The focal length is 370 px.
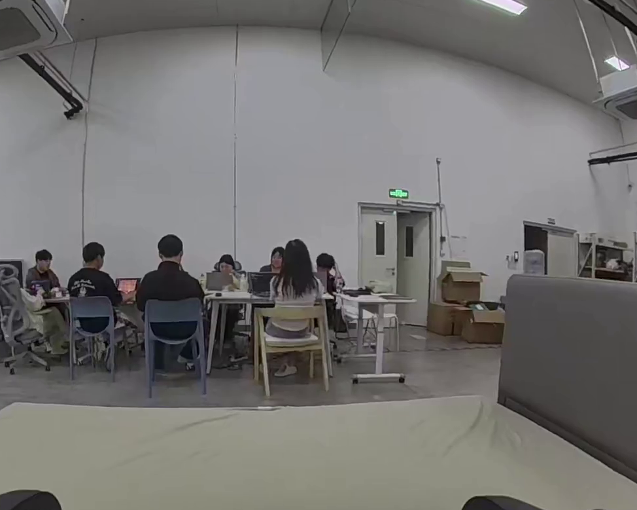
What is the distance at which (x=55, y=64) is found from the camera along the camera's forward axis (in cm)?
526.2

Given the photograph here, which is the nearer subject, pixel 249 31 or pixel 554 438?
pixel 554 438

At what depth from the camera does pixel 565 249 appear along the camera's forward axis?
7.567 metres

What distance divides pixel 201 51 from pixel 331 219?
3.799m

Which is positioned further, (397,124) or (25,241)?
(397,124)

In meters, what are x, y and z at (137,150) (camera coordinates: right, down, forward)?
(-2.903, -1.833, 5.579)

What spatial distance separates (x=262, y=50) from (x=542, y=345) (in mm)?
6573

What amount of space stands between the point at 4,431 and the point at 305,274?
2.276m

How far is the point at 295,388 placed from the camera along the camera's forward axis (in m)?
3.030

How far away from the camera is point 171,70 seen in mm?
5744

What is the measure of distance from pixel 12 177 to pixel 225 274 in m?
4.661

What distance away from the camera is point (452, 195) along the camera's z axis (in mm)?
6752

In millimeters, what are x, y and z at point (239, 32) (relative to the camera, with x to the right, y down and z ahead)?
(-1259, -4128, 6027)

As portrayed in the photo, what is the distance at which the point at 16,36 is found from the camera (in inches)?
92.70

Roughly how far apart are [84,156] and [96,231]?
1.352m

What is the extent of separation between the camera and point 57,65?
5269 millimetres

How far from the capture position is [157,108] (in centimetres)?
567.5

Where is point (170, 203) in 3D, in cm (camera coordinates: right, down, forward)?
(-234.4, -88.3, 566.6)

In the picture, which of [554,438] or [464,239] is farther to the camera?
[464,239]

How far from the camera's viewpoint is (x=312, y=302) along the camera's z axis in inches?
113.20

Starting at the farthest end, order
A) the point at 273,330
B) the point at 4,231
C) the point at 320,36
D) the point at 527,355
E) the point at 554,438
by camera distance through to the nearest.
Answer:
the point at 320,36 → the point at 4,231 → the point at 273,330 → the point at 527,355 → the point at 554,438

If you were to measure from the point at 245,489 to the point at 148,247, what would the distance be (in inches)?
216.88

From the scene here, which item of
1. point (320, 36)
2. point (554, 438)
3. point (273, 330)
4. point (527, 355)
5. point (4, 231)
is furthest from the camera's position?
point (320, 36)
